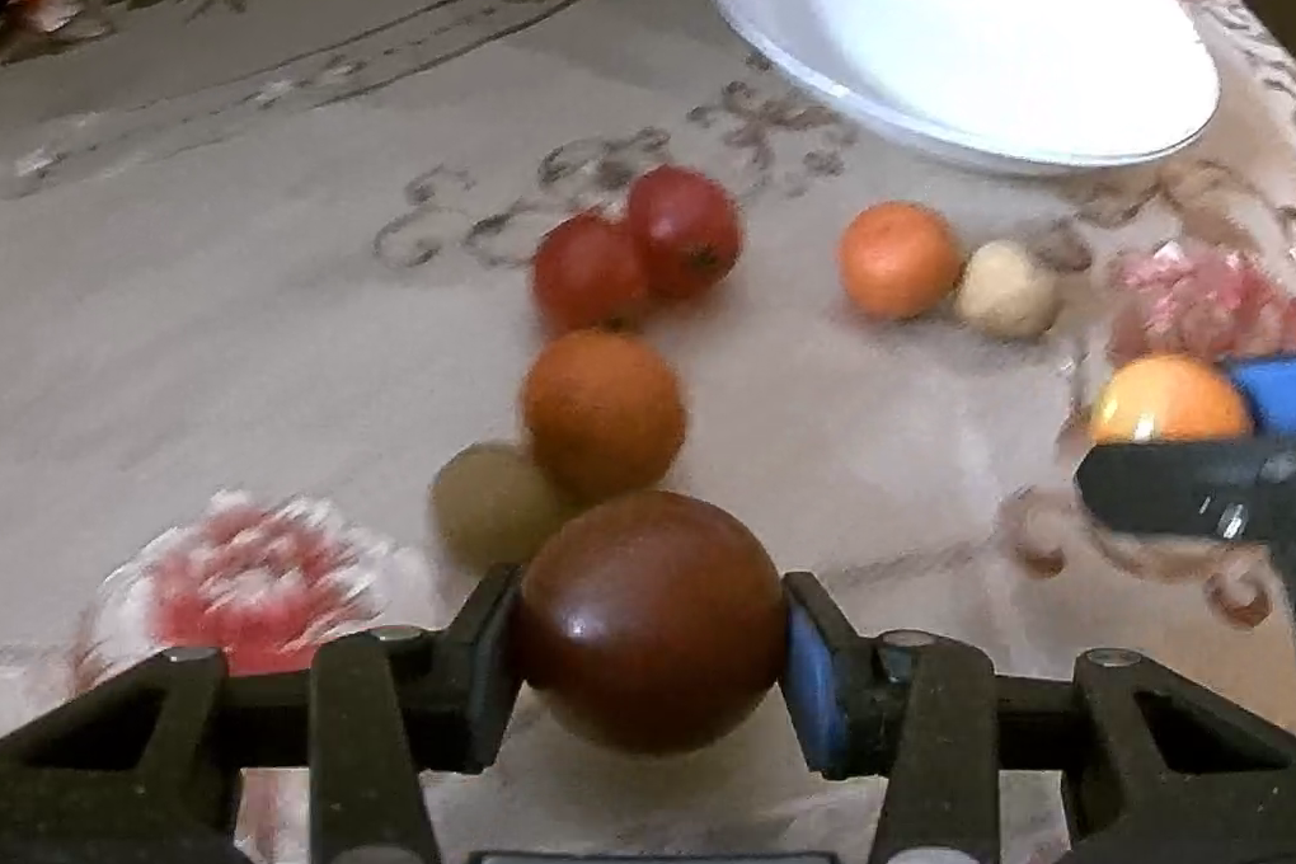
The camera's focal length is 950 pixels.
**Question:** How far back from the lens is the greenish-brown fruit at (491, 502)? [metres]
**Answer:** 0.168

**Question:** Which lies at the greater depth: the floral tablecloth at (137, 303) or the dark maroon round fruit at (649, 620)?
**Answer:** floral tablecloth

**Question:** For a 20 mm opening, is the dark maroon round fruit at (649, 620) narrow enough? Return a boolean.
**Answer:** false

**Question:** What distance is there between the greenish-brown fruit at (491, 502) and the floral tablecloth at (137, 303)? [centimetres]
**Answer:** 11.2

